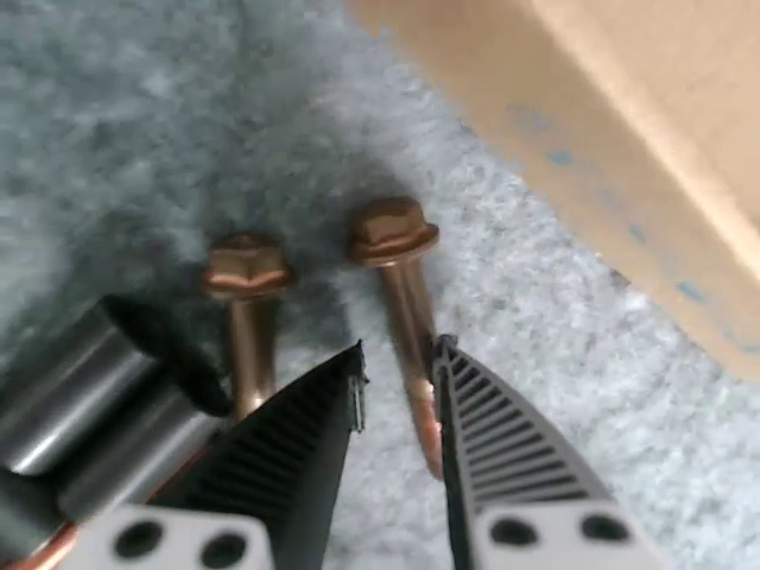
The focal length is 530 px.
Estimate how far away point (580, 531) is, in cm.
7.3
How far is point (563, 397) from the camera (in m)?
0.146
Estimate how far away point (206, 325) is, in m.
0.117
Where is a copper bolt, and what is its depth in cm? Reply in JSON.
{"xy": [249, 273], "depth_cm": 10.3}
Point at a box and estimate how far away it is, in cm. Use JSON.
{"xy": [621, 101], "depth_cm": 7.1}
